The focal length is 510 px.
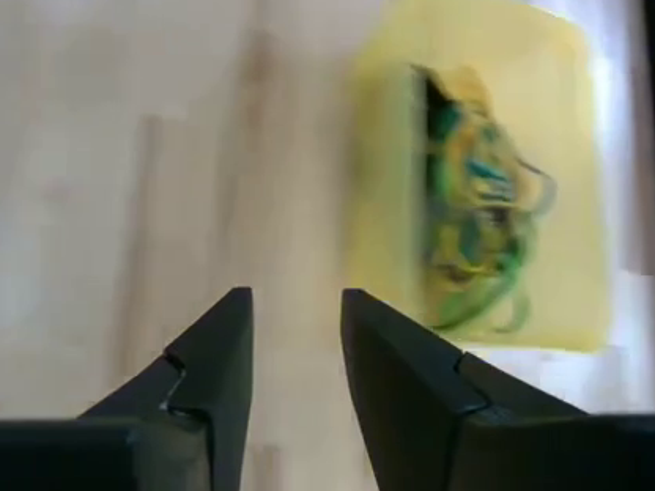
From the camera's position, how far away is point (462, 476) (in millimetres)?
64

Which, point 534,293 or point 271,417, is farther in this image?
point 534,293

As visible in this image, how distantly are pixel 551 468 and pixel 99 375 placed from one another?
0.682ft

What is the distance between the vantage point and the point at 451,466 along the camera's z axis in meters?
0.07

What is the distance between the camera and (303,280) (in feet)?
0.89

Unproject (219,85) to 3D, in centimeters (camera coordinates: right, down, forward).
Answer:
(-5.7, -8.4, 26.2)

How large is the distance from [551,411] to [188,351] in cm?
4.8

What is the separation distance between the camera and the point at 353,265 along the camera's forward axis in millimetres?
278

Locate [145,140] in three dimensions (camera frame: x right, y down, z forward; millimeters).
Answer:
(-88, -51, 239)

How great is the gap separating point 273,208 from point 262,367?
0.08 metres

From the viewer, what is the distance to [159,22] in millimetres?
249

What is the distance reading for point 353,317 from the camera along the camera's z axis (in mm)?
99

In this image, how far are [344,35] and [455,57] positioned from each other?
2.64 inches

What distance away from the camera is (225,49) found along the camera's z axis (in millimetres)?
266

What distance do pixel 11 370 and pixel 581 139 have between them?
318mm

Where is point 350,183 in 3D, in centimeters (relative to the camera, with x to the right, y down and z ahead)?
(1.2, -3.5, 29.4)

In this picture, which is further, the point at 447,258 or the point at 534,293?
the point at 534,293

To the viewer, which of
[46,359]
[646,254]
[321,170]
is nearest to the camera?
[46,359]

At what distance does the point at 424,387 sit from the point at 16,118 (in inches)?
8.59

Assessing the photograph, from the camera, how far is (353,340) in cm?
9.9

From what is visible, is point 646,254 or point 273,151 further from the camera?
point 646,254

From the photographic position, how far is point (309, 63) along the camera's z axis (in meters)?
0.29

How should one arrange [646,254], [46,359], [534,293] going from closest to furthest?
1. [46,359]
2. [534,293]
3. [646,254]
